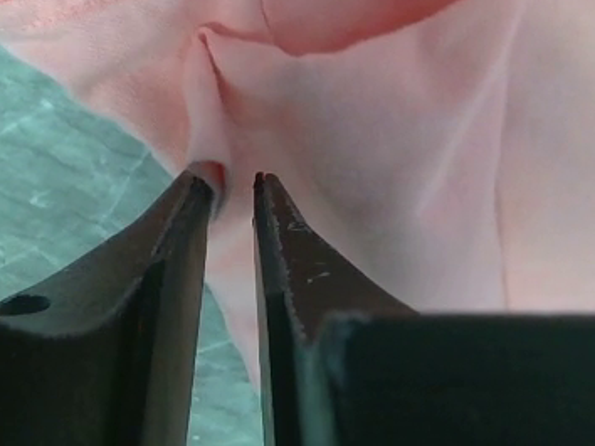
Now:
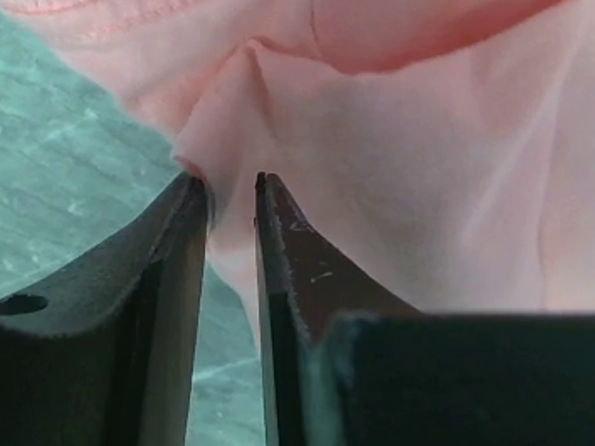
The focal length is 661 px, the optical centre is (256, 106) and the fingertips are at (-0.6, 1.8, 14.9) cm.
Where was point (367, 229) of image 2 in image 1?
[328, 207]
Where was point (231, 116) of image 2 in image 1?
[187, 103]
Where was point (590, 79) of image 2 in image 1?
[536, 50]
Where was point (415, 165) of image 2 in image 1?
[368, 143]
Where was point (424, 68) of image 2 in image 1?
[371, 46]
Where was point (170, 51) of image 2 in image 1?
[119, 38]
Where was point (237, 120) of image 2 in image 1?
[194, 106]
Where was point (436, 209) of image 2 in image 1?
[389, 185]
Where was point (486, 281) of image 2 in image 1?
[444, 254]
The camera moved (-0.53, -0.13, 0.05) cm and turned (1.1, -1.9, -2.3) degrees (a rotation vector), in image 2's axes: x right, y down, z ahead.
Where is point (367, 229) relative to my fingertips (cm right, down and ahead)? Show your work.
In image 1: (328, 207)
Lens distortion: small
Without the rotation = (328, 207) rotated by (-1.1, 1.9, 2.3) degrees = (346, 224)
Shift in x = 346 - 367 = -21 px
Pixels from centre = 346 - 256 = 90 px
Depth = (focal length * move right - pixels from centre * move ahead) / shift = (661 * (-0.53) - 90 * 0.05) / (-21) = (-350.33 - 4.5) / (-21) = -354.83 / (-21) = 16.9 cm
Right of the camera = (x - centre x) * depth / focal length = (367 - 256) * 16.9 / 661 = 2.8 cm
Down from the camera = (y - centre y) * depth / focal length = (229 - 106) * 16.9 / 661 = 3.1 cm
From the fingertips = (right, down, depth) - fingertips = (2.8, 3.1, 16.9) - (-0.6, 1.8, 14.9) = (3.4, 1.3, 2.0) cm
Between the fingers? no
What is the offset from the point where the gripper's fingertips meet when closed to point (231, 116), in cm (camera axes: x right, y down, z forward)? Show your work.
In image 1: (187, 103)
Lens distortion: small
Without the rotation = (187, 103) rotated by (-1.1, 1.9, 2.3) degrees = (209, 113)
Shift in x = 209 - 231 = -22 px
Pixels from centre = 209 - 256 = -47 px
Depth = (focal length * move right - pixels from centre * move ahead) / shift = (661 * (-0.53) - (-47) * 0.05) / (-22) = (-350.33 - (-2.35)) / (-22) = -347.98 / (-22) = 15.8 cm
Right of the camera = (x - centre x) * depth / focal length = (231 - 256) * 15.8 / 661 = -0.6 cm
Down from the camera = (y - centre y) * depth / focal length = (116 - 106) * 15.8 / 661 = 0.2 cm
From the fingertips = (right, down, depth) - fingertips = (-0.6, 0.2, 15.8) - (-0.6, 1.8, 14.9) = (0.0, -1.6, 0.9) cm
Between the fingers? no
